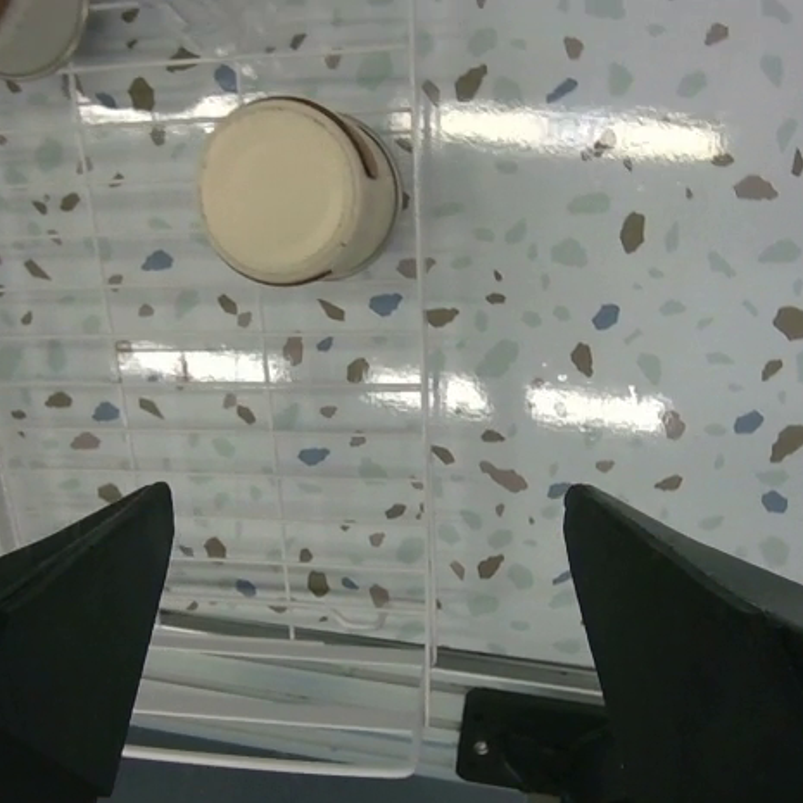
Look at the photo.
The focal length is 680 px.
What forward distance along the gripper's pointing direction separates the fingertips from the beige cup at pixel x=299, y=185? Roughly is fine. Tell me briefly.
About 14 centimeters.
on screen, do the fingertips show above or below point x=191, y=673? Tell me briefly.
The fingertips appear above point x=191, y=673 in the camera image.
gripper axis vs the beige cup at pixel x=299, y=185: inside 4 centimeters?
yep
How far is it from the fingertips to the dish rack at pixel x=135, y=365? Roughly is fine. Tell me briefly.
Something like 31 centimeters.
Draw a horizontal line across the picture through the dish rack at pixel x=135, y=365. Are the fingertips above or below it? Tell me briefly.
The fingertips appear below the dish rack at pixel x=135, y=365 in the picture.
